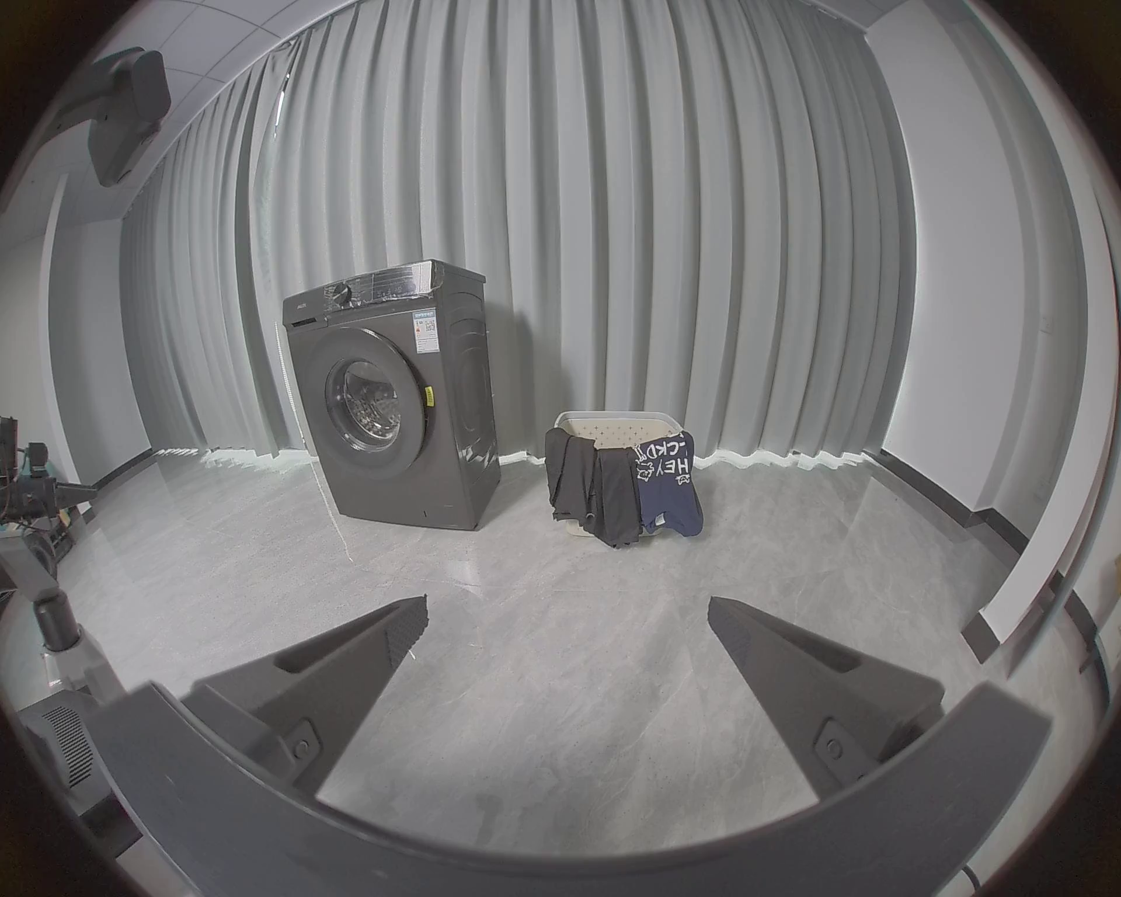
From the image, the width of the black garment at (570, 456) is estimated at 129 mm.
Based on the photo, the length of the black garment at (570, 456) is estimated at 239 mm.
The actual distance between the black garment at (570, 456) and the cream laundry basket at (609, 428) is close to 300 mm.
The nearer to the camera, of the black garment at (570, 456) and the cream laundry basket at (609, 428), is the black garment.
